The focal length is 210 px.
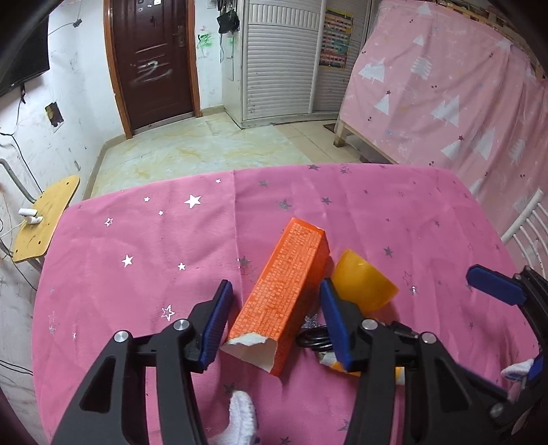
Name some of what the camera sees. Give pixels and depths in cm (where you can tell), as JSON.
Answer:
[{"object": "long orange carton", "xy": [284, 291], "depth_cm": 10.4}, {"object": "yellow wooden seat", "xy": [45, 219]}, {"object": "pink star-print tablecloth", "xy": [137, 257], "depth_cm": 13.3}, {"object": "brown door", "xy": [154, 62]}, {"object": "white rail", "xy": [522, 217]}, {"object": "black cable", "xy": [313, 339]}]

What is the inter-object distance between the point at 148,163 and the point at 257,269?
1791mm

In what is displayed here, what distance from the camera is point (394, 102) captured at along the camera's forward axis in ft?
3.42

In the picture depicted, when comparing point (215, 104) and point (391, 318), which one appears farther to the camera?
point (215, 104)

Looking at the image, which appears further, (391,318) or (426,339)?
(391,318)

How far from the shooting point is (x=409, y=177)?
0.723 ft

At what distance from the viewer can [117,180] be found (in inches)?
52.17

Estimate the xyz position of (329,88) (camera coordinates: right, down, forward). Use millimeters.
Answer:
(579, -1555, 1809)

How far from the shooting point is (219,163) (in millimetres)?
1456

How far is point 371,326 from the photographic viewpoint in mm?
73

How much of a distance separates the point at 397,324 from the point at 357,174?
0.529 feet

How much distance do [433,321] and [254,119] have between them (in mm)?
2035

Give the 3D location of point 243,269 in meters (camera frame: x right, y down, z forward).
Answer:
(-0.021, 0.024, 0.136)

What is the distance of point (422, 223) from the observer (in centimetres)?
17.7

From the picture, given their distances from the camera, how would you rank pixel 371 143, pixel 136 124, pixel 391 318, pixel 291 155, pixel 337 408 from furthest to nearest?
pixel 136 124
pixel 291 155
pixel 371 143
pixel 391 318
pixel 337 408

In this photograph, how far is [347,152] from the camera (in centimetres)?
166.3

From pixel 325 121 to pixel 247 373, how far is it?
2.41 metres

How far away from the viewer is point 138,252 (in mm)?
135
